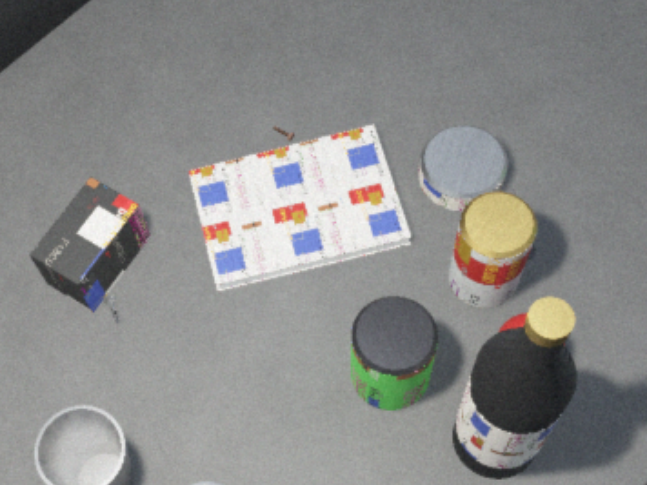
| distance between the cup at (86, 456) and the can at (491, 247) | 16.5in |
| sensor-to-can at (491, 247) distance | 38.3in |
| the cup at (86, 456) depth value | 39.6in |
